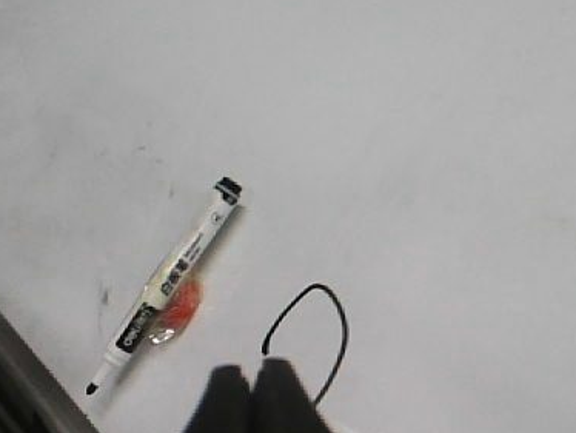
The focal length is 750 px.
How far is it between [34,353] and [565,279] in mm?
318

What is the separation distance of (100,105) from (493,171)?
0.301m

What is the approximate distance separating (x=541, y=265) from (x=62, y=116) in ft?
1.227

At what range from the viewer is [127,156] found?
19.37 inches

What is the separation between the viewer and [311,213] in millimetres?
388

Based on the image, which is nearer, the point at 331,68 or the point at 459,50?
the point at 459,50

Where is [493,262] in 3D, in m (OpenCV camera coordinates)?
(0.087, 0.019, 0.322)

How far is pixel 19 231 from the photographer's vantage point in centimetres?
52.6

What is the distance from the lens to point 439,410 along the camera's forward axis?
12.21 inches

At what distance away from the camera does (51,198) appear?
52.1cm

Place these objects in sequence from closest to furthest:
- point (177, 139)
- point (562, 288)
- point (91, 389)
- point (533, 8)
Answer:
point (562, 288) → point (533, 8) → point (91, 389) → point (177, 139)

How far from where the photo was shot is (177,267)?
0.395 m

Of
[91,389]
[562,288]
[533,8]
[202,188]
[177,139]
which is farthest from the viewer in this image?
[177,139]

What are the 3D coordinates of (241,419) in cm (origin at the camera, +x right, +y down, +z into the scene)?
(-0.6, 2.5, 9.2)

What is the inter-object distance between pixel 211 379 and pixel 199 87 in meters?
0.392

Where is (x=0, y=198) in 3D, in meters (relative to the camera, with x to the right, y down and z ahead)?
(-0.214, -0.014, 0.555)

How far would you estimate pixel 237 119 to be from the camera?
44.7 cm

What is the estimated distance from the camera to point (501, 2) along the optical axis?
1.222ft

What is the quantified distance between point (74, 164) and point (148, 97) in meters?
0.072

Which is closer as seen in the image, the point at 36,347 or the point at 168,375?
the point at 168,375

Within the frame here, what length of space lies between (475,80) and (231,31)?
18.1 cm

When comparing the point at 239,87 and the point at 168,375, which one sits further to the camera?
the point at 239,87

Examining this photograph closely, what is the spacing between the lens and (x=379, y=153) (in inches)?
14.91
